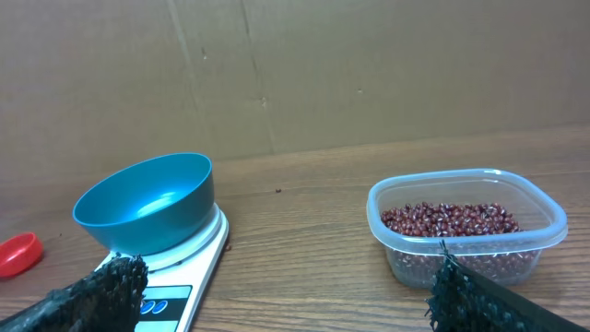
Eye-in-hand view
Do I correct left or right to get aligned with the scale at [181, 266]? Left.
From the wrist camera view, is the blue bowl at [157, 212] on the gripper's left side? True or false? True.
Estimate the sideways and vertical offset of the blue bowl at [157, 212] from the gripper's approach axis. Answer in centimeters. 14.2cm to the left; 10.2cm down.
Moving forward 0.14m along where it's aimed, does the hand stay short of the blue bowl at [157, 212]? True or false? True.
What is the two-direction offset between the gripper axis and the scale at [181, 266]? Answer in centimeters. 12.9cm to the left; 17.8cm down.
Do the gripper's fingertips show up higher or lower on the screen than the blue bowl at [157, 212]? Lower.
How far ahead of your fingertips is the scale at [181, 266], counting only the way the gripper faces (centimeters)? 19.0cm.
